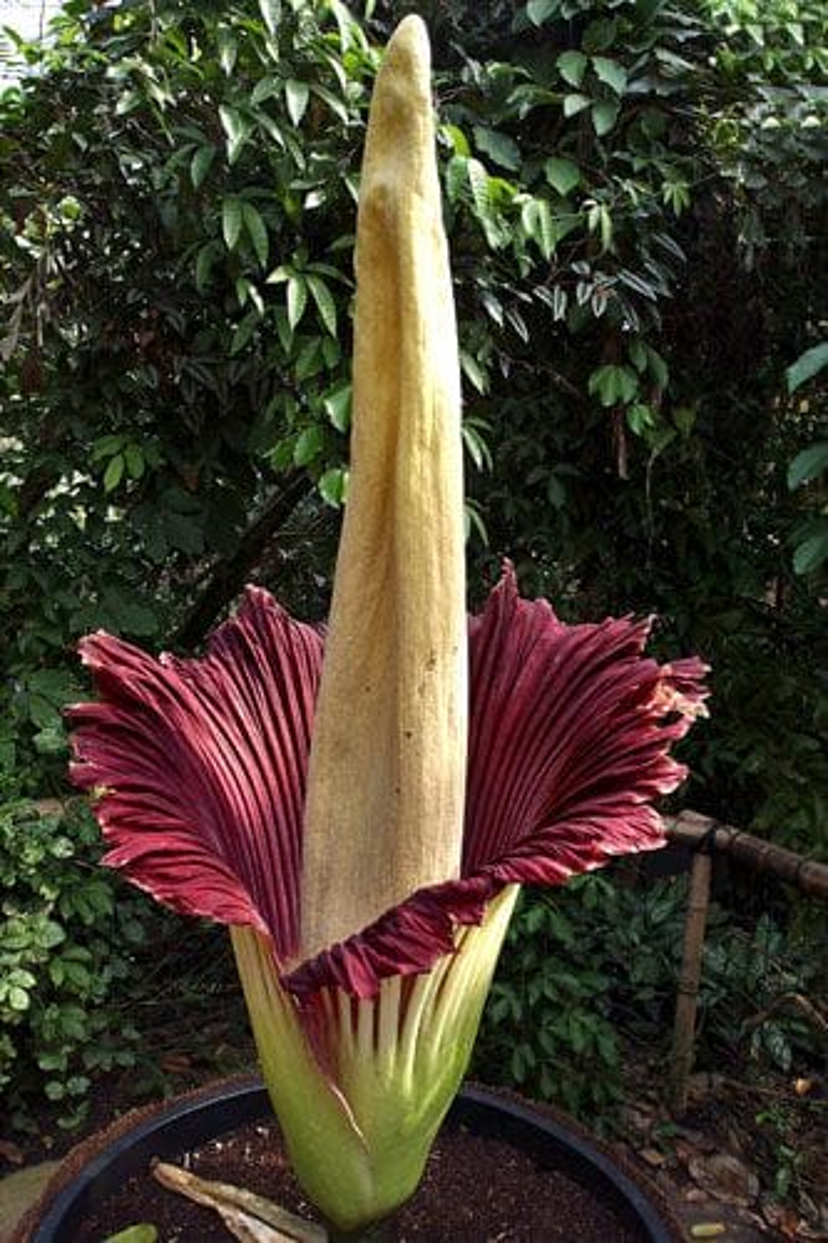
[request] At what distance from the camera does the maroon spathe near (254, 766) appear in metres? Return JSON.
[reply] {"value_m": 2.78}
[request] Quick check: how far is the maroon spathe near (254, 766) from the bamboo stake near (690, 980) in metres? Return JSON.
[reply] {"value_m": 1.82}
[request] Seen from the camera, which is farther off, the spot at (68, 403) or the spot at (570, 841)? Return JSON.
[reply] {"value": "spot at (68, 403)"}
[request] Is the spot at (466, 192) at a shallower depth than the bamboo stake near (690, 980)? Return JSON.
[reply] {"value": true}
